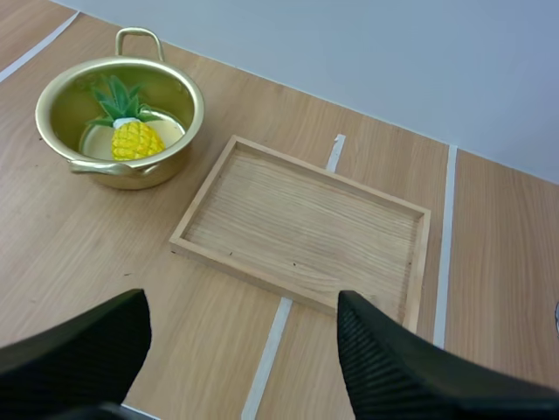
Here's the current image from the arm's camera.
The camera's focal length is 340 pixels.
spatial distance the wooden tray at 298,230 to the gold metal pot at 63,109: 29.0 cm
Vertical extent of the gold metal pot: 9.2 cm
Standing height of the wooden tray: 2.3 cm
